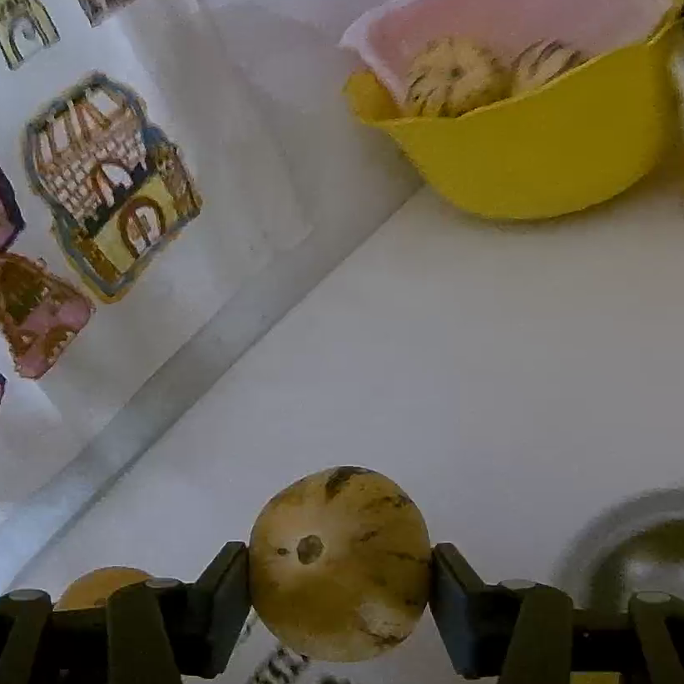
the tan round fruit at pixel column 340, row 547 width estimate:
4 centimeters.
range to the tan round fruit at pixel column 340, row 547:
13 centimeters.
the yellow bowl camera range:
27 centimeters.
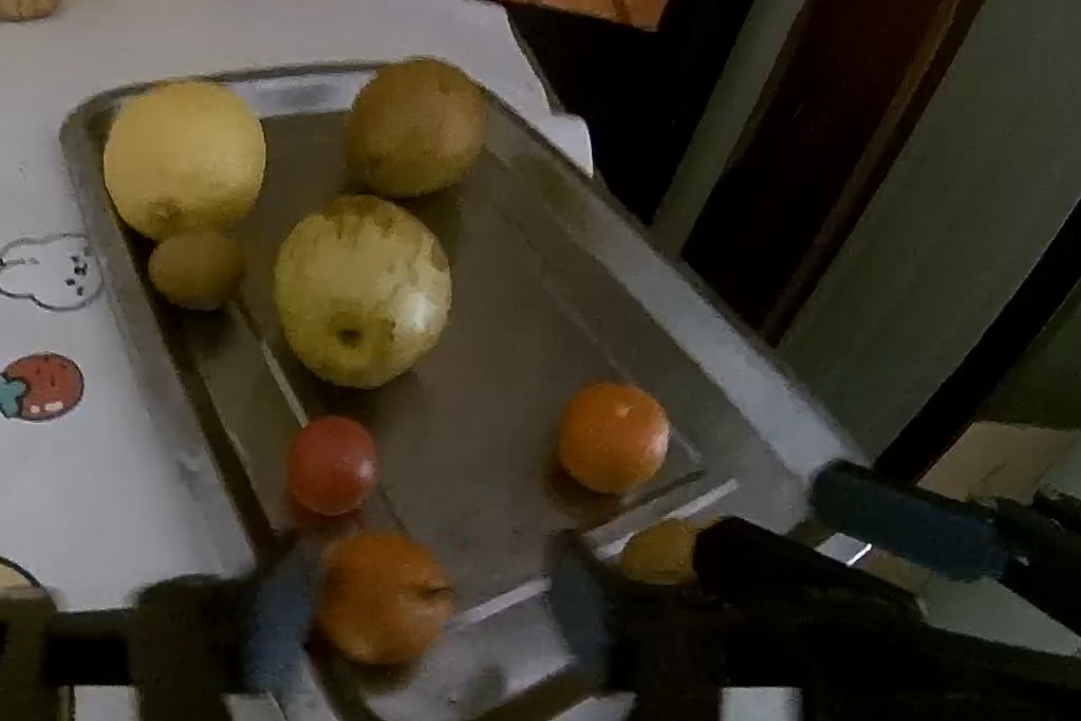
the small orange fruit at pixel column 613, row 431 width estimate:
3 centimeters.
range to the metal tray:
29 centimeters.
the small orange fruit at pixel column 613, row 431 camera range:
21 centimeters.
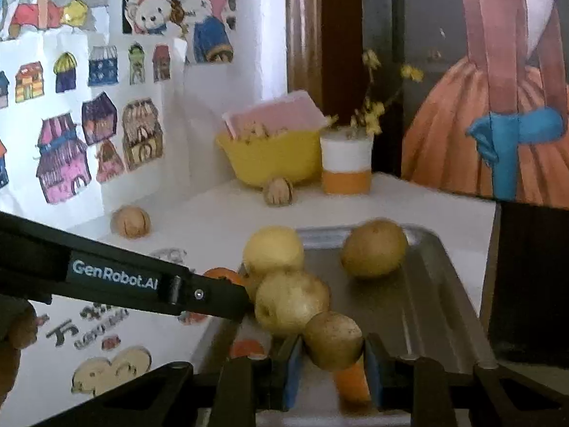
the brownish-green fruit at pixel column 376, row 246 width estimate:
6 centimeters.
range to the orange fruit at pixel column 351, row 386:
20 centimeters.
the metal tray camera range:
29 centimeters.
